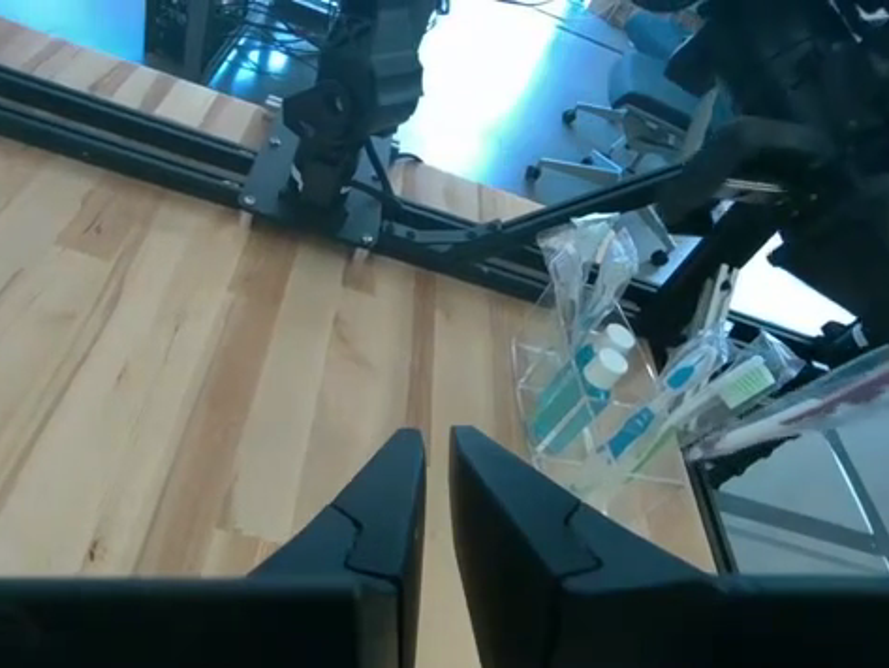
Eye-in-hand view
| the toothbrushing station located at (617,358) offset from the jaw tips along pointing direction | 30 cm |
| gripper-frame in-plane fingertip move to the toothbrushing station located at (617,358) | right by 15 cm; down by 10 cm |
